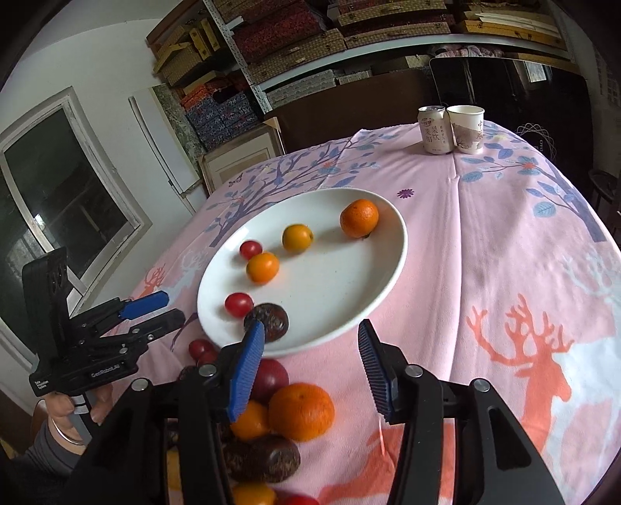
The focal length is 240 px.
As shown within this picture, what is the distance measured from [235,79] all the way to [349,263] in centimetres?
173.4

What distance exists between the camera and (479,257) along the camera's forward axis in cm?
19.5

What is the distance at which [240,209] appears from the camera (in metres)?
0.51

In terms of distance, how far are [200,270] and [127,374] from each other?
28.7 centimetres

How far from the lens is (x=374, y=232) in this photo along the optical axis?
0.876ft

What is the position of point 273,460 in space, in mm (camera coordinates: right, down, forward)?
(-25, 128, 116)

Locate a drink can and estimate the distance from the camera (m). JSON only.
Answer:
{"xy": [434, 130], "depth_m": 0.345}

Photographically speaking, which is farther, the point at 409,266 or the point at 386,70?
the point at 386,70

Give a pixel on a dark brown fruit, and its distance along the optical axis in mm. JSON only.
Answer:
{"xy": [272, 321], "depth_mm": 211}

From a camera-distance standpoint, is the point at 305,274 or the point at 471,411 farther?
the point at 305,274

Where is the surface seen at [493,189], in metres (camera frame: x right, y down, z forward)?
(0.250, -0.104, 0.247)

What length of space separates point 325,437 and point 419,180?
359mm

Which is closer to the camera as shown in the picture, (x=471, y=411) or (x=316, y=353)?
(x=471, y=411)

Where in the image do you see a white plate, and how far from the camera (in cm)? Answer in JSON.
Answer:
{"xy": [349, 288], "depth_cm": 23.5}

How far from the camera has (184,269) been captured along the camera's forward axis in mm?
420

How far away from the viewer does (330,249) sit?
0.939ft

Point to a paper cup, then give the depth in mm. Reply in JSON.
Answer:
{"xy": [468, 128], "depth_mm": 302}

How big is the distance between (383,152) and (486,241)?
335 mm

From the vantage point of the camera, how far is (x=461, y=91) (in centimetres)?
68.3

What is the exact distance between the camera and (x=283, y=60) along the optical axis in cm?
88.4

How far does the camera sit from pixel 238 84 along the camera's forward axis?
3.975ft
